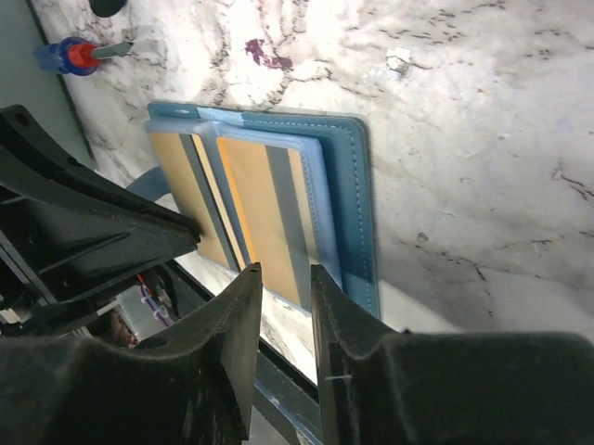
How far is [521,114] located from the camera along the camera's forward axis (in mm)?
84

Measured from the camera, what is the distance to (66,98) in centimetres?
34.0

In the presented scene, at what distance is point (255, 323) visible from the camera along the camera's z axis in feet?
0.43

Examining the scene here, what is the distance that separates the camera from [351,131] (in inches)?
4.67

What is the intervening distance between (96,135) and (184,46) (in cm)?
22.3

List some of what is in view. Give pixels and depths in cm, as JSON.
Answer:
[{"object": "small dark red stain", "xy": [254, 46], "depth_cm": 13.6}, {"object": "wallet", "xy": [357, 185], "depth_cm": 12.8}]

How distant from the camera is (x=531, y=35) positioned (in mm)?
76

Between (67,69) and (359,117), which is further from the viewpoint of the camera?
(67,69)

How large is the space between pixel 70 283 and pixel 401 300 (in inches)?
7.04

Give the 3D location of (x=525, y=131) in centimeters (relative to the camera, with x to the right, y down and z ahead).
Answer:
(5.3, -2.2, 8.5)

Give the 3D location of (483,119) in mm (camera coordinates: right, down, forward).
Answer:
(46, -27, 91)

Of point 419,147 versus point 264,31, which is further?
point 264,31

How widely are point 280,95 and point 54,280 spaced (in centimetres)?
15.9

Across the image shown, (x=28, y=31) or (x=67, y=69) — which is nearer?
(x=67, y=69)

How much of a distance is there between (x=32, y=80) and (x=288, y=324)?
11.96 inches

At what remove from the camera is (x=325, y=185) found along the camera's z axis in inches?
5.27

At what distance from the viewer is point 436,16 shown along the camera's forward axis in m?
0.09

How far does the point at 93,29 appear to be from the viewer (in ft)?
0.76
